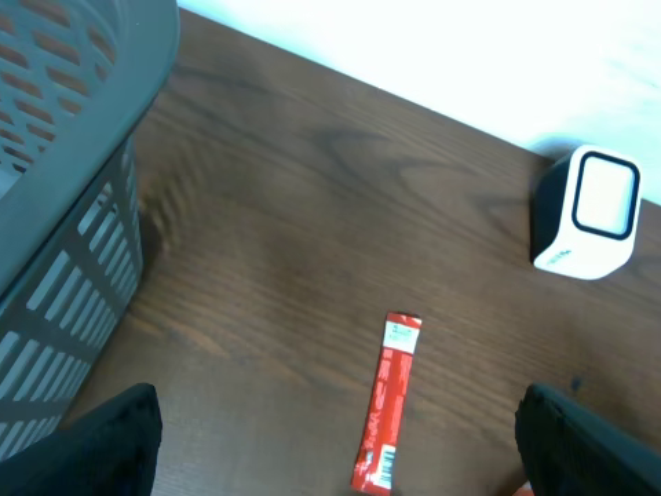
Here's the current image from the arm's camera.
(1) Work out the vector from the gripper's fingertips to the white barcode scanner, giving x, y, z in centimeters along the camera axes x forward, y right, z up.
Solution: (35.9, 25.4, 8.8)
